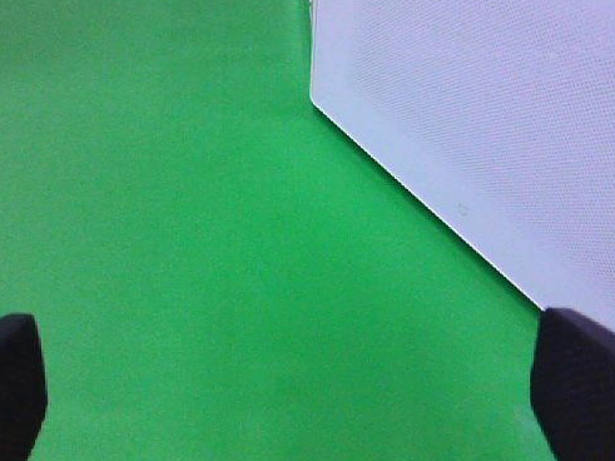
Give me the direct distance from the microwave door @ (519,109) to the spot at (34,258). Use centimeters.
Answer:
34 cm
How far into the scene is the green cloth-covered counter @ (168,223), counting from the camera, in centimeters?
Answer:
46 cm
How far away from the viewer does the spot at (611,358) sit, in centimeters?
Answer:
10 cm
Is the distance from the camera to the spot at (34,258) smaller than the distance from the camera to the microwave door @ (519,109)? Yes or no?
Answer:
No
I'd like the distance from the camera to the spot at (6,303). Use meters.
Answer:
0.41 m
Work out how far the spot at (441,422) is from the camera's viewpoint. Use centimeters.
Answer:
37 cm
